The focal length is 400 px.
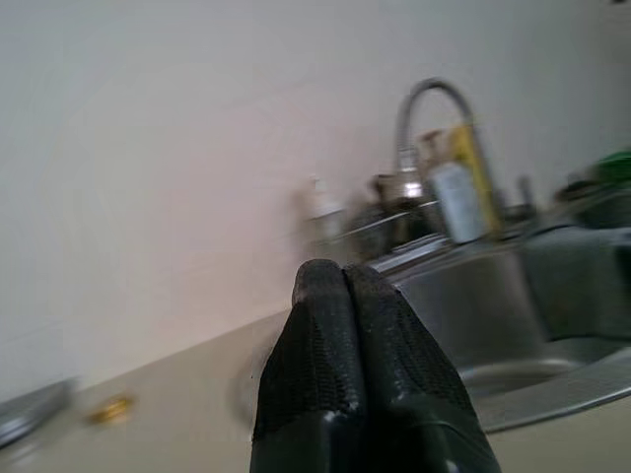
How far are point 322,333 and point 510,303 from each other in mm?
524

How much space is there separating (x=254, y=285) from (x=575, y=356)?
17.13 inches

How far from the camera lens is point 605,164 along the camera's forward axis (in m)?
0.701

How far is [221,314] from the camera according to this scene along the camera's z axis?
61.0cm

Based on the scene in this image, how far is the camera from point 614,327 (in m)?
0.410

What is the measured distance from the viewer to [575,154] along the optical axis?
0.748 meters

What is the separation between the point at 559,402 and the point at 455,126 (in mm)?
583

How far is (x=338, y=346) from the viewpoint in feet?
0.206

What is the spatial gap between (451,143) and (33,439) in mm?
687

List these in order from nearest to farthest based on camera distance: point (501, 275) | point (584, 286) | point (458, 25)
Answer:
point (584, 286), point (501, 275), point (458, 25)

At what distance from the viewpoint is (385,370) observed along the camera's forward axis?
0.199ft

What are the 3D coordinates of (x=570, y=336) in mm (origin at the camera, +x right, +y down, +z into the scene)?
(302, 121, 473)

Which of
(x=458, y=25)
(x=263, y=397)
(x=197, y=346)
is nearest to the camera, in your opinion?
(x=263, y=397)

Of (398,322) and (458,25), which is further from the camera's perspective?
(458,25)

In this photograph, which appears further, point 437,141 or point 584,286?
point 437,141

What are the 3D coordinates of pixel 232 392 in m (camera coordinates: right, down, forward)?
(-0.078, 0.145, 0.365)

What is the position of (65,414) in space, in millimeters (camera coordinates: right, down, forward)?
(-314, 224, 496)

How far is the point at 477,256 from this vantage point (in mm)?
548

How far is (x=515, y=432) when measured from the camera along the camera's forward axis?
166mm

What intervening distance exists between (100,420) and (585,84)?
96.7cm

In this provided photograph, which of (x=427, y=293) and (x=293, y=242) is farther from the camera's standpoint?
(x=293, y=242)

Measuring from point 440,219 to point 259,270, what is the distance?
0.955 feet

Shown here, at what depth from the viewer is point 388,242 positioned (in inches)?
23.48
